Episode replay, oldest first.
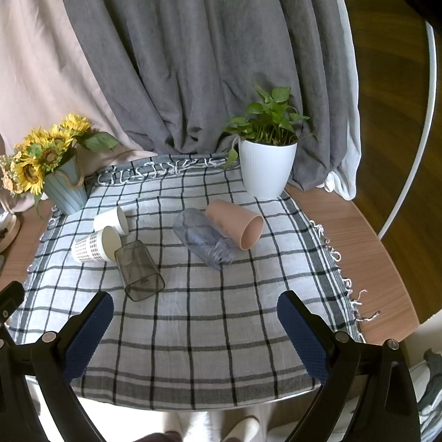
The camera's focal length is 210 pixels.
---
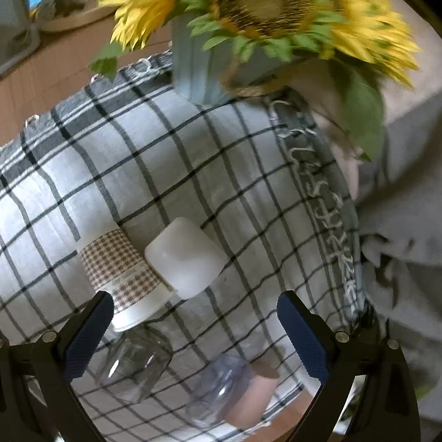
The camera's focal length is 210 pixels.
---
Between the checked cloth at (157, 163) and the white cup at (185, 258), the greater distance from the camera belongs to the checked cloth.
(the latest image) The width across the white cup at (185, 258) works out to 6.6cm.
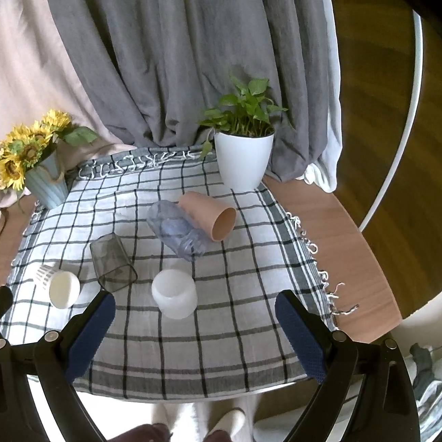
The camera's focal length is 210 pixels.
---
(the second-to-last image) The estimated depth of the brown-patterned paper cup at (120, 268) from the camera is 17.4cm.
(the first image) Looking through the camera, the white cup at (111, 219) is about 41.3cm away.
